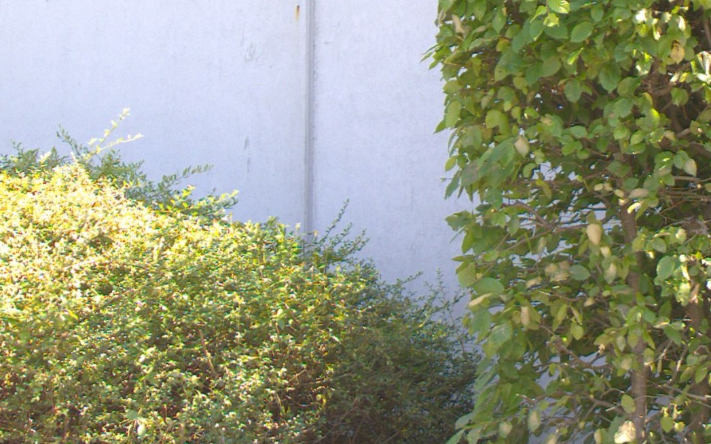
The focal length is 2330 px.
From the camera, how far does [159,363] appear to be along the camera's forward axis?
538 cm

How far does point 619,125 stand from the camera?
5.05m

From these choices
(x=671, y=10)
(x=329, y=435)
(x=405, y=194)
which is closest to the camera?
(x=671, y=10)

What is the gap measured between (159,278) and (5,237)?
1.42ft

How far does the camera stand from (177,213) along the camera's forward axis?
7.01m

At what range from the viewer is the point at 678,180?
5264mm

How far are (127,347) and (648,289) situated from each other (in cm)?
127

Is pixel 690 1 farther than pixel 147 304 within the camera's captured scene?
No

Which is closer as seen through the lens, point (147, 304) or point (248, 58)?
point (147, 304)

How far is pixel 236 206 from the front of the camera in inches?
316

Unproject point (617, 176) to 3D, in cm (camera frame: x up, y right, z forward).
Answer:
(10, 56, 495)

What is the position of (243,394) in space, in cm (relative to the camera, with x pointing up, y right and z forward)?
(-41, -27, 554)

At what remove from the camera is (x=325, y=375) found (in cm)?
583

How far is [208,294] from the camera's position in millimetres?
5632

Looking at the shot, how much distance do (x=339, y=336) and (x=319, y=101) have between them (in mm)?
1997

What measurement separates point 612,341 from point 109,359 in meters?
1.13

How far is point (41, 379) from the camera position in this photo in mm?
5366

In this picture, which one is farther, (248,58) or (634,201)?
(248,58)

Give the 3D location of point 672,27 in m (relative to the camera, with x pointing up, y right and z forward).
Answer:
(0.40, 0.66, 4.84)

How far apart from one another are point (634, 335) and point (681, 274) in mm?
183

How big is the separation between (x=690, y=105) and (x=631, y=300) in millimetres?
427

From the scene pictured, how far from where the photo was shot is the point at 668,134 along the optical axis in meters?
4.98

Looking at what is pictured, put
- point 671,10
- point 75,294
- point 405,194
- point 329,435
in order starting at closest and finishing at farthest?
point 671,10
point 75,294
point 329,435
point 405,194
